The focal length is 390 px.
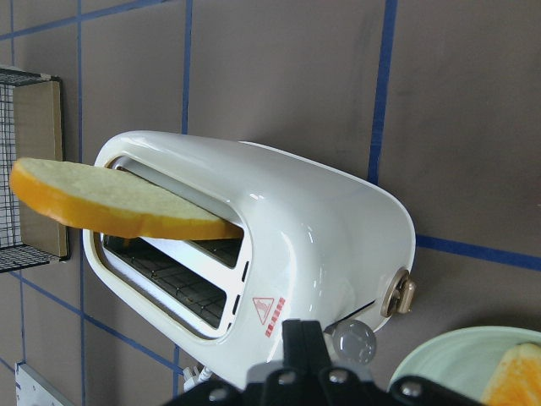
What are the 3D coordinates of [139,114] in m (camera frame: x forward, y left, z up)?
(0.530, 0.178, 0.119)

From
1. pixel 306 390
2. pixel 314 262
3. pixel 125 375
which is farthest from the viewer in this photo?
pixel 125 375

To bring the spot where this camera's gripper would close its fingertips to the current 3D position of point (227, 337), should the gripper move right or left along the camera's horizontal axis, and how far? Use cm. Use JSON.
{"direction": "left", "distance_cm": 3.8}

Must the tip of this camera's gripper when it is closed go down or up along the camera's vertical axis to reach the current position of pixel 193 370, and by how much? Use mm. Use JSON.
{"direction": "down", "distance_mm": 157}

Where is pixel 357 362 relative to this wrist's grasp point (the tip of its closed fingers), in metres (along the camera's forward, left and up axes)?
(0.045, -0.032, -0.025)

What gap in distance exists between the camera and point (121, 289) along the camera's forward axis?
0.952 feet

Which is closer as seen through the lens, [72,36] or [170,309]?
[170,309]

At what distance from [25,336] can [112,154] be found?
0.733 meters

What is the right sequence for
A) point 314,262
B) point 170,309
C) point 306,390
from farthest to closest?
point 170,309 > point 314,262 > point 306,390

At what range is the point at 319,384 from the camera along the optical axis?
111 mm

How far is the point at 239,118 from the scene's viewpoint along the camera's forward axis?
0.428 metres

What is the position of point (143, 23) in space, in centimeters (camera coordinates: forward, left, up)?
(50.9, 16.7, 23.3)

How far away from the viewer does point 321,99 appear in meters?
0.368

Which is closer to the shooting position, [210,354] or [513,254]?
[210,354]

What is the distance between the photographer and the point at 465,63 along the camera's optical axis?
29.5cm

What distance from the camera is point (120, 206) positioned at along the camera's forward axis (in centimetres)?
19.5

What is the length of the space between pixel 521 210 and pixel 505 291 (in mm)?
62

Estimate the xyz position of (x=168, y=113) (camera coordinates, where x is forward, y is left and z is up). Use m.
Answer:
(0.496, 0.131, 0.113)

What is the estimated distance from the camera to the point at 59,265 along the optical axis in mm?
703

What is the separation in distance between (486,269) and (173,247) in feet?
0.763

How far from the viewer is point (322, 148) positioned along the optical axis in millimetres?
372

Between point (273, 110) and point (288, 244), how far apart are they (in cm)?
22.7

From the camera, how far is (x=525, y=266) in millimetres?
283

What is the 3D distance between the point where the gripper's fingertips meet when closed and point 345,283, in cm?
6.3

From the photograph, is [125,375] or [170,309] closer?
[170,309]

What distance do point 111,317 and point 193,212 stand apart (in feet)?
1.548

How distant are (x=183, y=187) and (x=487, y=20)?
0.812 feet
